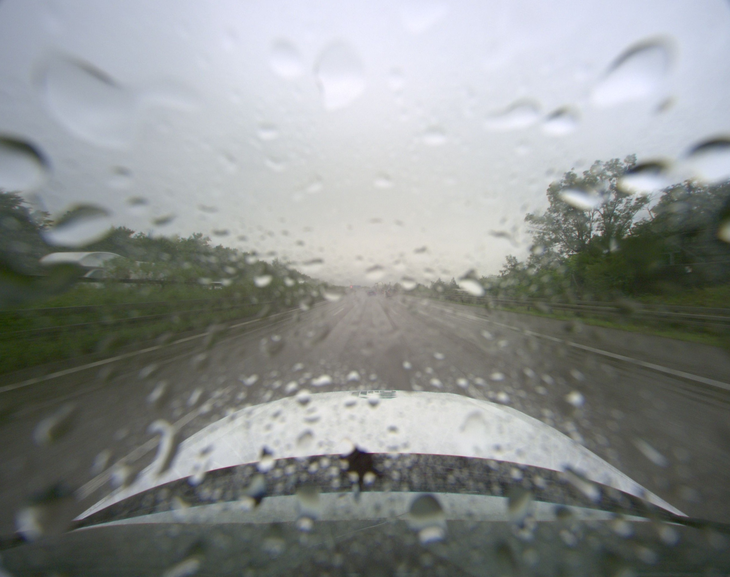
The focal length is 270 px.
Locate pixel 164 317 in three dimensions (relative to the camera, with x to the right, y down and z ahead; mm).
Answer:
(-7001, 1018, 9281)

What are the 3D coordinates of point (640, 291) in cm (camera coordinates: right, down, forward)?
(1147, 18, 1157)

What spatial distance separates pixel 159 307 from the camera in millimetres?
9551

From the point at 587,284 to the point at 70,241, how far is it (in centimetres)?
4407

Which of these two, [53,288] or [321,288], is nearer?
[53,288]

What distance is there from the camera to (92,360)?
6.25 metres

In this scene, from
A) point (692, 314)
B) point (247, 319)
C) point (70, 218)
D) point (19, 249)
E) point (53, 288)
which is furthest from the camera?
point (70, 218)

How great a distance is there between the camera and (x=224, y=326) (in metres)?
12.3

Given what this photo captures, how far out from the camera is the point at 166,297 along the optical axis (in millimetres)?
10437

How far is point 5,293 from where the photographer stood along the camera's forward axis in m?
5.92

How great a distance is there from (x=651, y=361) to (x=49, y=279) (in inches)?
578

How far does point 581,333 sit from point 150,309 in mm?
14065

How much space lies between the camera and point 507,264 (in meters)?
40.5

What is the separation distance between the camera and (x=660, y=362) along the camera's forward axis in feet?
17.9

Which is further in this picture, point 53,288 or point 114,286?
point 114,286

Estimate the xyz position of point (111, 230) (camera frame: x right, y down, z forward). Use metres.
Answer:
(-28.80, -6.21, 30.43)

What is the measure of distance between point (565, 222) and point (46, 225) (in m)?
59.0

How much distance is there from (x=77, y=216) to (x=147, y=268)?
29478mm

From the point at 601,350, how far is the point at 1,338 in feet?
41.4

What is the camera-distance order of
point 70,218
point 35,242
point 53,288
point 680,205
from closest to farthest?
point 53,288
point 35,242
point 70,218
point 680,205

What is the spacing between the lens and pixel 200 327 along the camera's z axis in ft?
35.6

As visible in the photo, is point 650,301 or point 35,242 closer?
point 650,301

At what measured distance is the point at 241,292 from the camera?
50.7 feet
